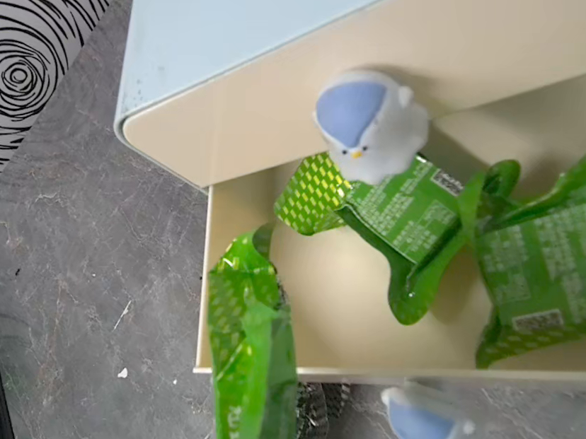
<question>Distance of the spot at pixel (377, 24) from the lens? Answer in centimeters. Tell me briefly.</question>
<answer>About 12.1cm.</answer>
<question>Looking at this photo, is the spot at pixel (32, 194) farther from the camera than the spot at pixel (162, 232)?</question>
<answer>Yes</answer>
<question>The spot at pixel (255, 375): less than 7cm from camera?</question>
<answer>No</answer>
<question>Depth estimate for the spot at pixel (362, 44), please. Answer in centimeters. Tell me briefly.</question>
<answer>12.8cm or so.</answer>
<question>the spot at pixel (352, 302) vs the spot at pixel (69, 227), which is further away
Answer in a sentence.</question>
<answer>The more distant is the spot at pixel (69, 227).</answer>
